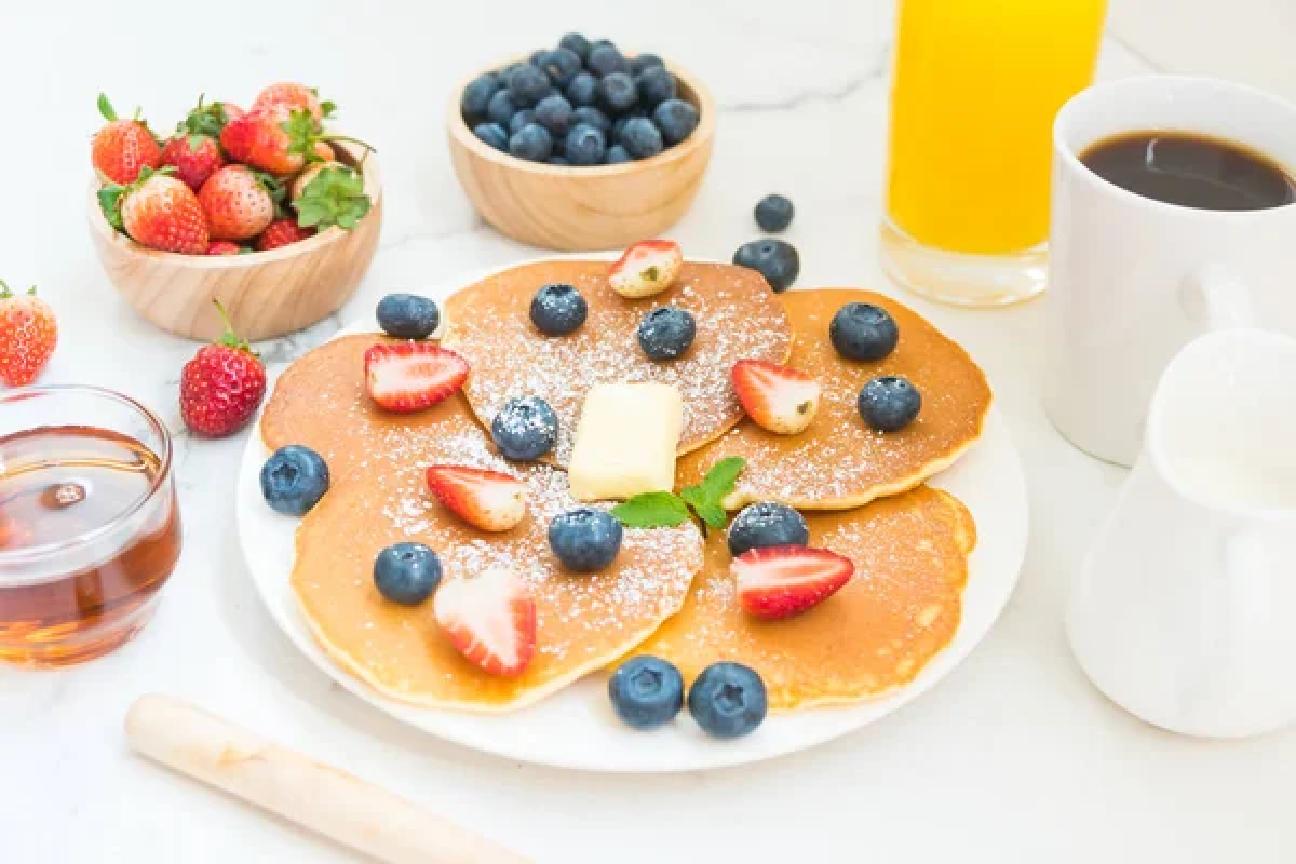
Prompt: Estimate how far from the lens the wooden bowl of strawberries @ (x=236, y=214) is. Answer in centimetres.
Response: Around 79.6 centimetres.

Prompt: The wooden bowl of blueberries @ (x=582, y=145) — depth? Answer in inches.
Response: Looks like 33.0 inches.

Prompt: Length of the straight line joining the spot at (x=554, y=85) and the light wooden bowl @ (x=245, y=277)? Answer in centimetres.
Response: roughly 16.3 centimetres

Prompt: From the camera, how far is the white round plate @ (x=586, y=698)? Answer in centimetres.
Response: Roughly 65.6 centimetres.

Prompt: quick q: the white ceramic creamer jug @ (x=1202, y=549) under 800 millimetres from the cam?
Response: yep

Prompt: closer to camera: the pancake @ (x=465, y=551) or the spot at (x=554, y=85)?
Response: The pancake @ (x=465, y=551) is closest.

